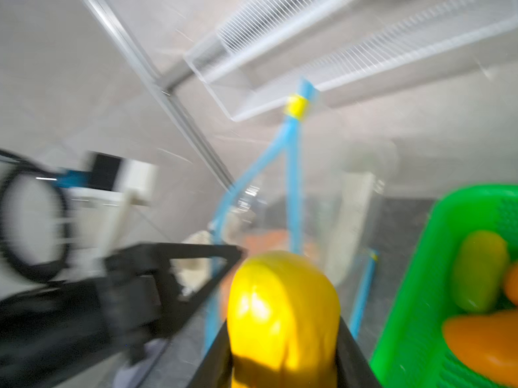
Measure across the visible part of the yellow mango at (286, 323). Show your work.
True span ≈ 3.6 cm
Edge pixels: (227, 323), (339, 323)
Span in the image = 339 − 227 = 112 px
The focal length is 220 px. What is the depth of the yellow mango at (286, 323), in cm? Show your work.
Depth = focal length × true span / span in the image = 220 × 3.6 / 112 = 7.1 cm
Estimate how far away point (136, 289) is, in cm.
14.1
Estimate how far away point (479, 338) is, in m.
0.233
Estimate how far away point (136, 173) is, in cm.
18.4
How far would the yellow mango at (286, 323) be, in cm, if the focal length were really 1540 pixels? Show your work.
Depth = focal length × true span / span in the image = 1540 × 3.6 / 112 = 49.5 cm
